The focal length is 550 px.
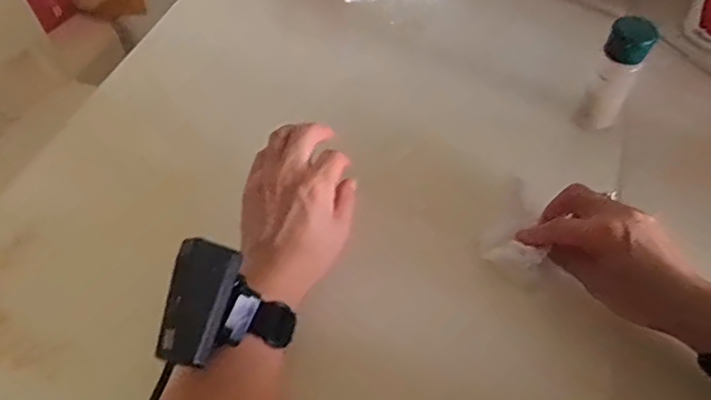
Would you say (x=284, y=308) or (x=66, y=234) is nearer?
(x=284, y=308)

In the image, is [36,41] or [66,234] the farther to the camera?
[36,41]

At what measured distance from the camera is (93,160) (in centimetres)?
63.1

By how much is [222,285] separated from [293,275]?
0.060 meters

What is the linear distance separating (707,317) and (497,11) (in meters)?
0.451

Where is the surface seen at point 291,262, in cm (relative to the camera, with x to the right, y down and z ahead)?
(-4.3, 4.2, 36.4)

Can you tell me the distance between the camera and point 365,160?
792mm

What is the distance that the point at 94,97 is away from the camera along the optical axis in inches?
25.40

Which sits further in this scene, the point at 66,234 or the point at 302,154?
the point at 66,234

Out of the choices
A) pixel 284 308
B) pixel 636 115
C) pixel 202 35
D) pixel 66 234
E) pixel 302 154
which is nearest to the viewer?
pixel 284 308

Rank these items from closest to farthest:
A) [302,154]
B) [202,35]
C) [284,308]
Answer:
[284,308], [302,154], [202,35]

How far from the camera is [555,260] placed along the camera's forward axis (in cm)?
42.0

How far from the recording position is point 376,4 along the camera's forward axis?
2.014 feet

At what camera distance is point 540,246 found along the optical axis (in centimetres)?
41.6

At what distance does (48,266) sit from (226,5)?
1.651ft

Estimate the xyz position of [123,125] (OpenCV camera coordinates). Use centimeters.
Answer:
(-27.9, -9.0, 66.2)

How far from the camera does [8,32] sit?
0.949m

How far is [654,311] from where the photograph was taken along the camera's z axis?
373 millimetres

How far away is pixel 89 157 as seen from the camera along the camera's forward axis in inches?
24.75

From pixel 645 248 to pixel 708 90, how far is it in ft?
1.019

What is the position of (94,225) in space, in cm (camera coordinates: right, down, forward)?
(-21.0, 2.1, 44.1)

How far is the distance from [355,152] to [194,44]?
296 mm

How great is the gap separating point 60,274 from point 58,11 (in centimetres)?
105.0
